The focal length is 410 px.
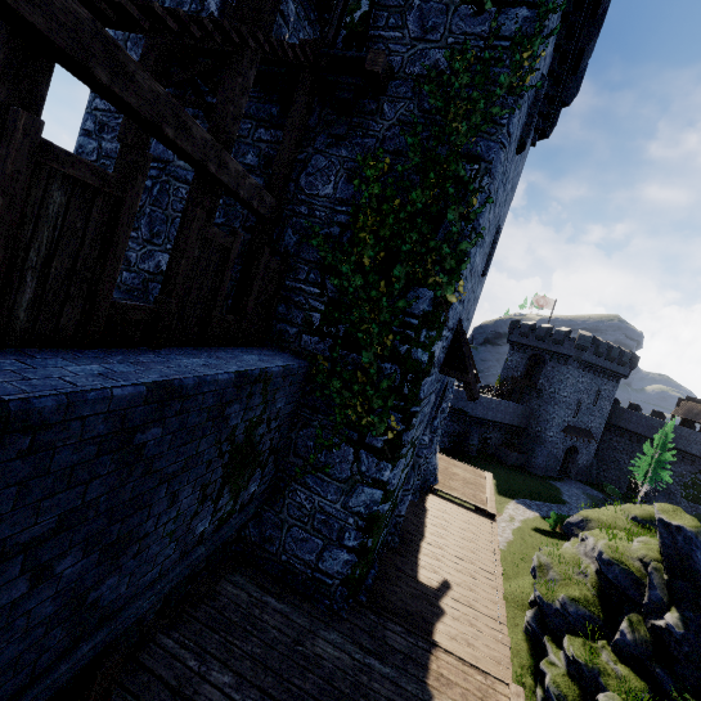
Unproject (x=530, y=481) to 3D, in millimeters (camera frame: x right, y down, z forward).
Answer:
(18526, 13434, 43156)

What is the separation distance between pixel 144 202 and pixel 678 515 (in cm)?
2092

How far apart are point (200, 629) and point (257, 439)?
282 centimetres

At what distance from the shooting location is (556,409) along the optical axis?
48.9m

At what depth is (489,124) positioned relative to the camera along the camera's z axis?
6910 millimetres

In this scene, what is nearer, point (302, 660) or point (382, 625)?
point (302, 660)

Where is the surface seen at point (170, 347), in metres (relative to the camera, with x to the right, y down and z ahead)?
(-2.24, -0.04, 5.10)

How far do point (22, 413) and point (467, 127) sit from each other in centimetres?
735

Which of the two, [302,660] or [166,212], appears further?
[166,212]

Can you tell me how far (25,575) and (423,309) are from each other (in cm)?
604

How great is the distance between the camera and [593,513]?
22.6m

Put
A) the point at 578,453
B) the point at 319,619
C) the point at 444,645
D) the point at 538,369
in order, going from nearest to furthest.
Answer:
the point at 319,619 < the point at 444,645 < the point at 578,453 < the point at 538,369

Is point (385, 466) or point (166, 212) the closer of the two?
point (385, 466)

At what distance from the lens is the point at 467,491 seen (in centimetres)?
1578

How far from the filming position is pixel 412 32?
24.1 ft

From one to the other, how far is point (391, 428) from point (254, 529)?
11.2 feet

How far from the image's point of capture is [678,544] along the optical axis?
1496 centimetres

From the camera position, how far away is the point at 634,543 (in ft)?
57.1

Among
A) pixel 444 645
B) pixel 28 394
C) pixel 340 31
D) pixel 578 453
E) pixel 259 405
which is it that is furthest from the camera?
pixel 578 453

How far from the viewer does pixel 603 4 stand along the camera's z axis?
1114 cm

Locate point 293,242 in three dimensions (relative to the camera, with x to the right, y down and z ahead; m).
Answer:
(-1.11, -2.13, 7.98)

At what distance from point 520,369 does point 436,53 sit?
2044 inches

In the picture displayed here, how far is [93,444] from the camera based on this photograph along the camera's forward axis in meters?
3.07
